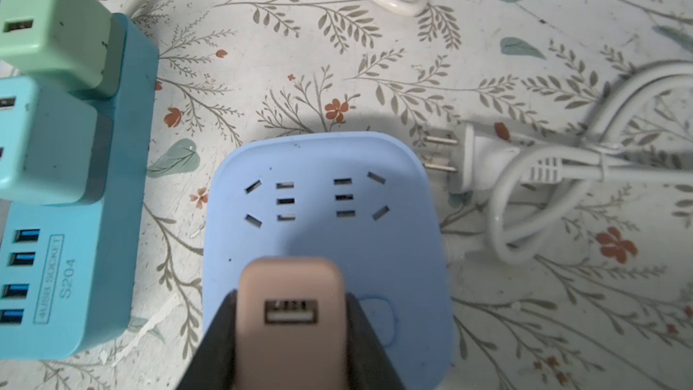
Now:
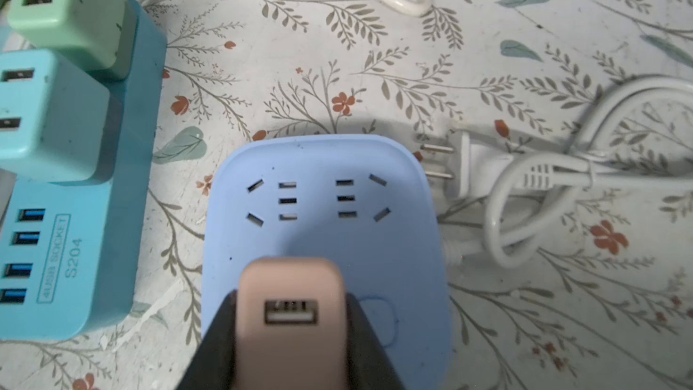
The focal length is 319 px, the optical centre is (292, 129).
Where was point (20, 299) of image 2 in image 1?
[18, 319]
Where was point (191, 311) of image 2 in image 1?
[187, 325]
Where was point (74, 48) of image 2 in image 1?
[58, 71]
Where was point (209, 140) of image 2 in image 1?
[202, 152]
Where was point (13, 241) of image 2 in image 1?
[10, 262]
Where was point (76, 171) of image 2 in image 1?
[65, 195]
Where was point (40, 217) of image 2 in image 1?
[35, 237]
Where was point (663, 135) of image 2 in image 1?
[676, 134]
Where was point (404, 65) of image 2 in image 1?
[399, 68]
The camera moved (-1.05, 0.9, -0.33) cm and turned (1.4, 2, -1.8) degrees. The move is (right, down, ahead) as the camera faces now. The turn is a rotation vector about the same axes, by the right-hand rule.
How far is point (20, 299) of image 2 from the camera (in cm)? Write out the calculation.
In image 1: (18, 319)
Lens distortion: small, but non-square pixels can throw off triangulation
Estimated depth ≈ 13.5 cm
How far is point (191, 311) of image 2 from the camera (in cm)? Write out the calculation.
In image 1: (187, 325)
Lens distortion: small, but non-square pixels can throw off triangulation
Estimated depth ≈ 15.4 cm
